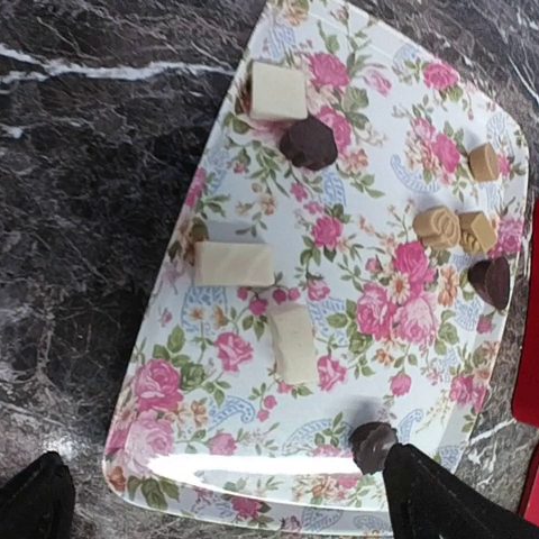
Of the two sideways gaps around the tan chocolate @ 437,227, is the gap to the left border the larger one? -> yes
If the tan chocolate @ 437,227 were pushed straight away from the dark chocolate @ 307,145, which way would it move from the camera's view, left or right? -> right
